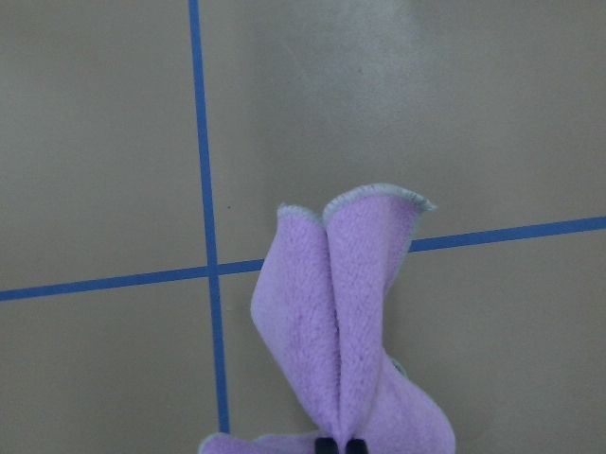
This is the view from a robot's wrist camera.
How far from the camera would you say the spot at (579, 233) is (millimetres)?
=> 354 mm from the camera.
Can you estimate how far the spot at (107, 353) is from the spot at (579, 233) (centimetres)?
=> 43.4 cm
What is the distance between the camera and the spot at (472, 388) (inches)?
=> It's 14.1 in away.
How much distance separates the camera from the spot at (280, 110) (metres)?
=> It's 0.410 m away.
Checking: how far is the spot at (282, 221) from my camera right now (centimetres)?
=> Maybe 20.2 cm.
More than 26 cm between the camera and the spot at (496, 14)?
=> Yes
